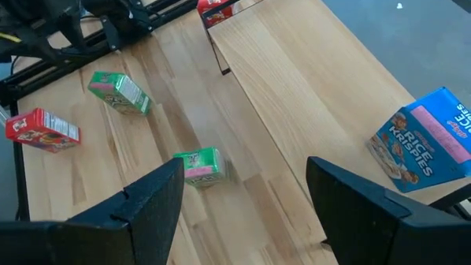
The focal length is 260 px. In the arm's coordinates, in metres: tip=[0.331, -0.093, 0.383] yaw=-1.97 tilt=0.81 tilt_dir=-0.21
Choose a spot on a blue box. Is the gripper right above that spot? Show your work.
Blue box: at (419, 145)
Where the gripper would land: (273, 224)
Offset right in the image ≈ 0.144 m
Offset up in the image ≈ 0.051 m
Image right, in the arm's axes = (cos(yaw), sin(yaw)) = (cos(-1.97), sin(-1.97)) = (-0.389, -0.921)
Image up, in the arm's axes = (-sin(yaw), cos(yaw)) = (0.921, -0.389)
Move = offset right × image right + offset up × image up = 0.144 × (-0.389, -0.921) + 0.051 × (0.921, -0.389) = (-0.009, -0.152) m
Goal = tip + move = (0.331, -0.093) + (-0.009, -0.152) = (0.322, -0.245) m
Length of the move = √((-0.009)² + (-0.152)²) = 0.152 m
Lined up (within 0.02 m)? 0.152 ≥ 0.02, so no
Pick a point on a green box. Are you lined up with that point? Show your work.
Green box: at (113, 87)
Where the gripper would land: (273, 224)
Offset right in the image ≈ -0.276 m
Offset up in the image ≈ 0.237 m
Image right, in the arm's axes = (cos(yaw), sin(yaw)) = (cos(-1.97), sin(-1.97)) = (-0.389, -0.921)
Image up, in the arm's axes = (-sin(yaw), cos(yaw)) = (0.921, -0.389)
Move = offset right × image right + offset up × image up = -0.276 × (-0.389, -0.921) + 0.237 × (0.921, -0.389) = (0.326, 0.162) m
Goal = tip + move = (0.331, -0.093) + (0.326, 0.162) = (0.657, 0.069) m
Length of the move = √(0.326² + 0.162²) = 0.364 m
Lined up (within 0.02 m)? 0.364 ≥ 0.02, so no
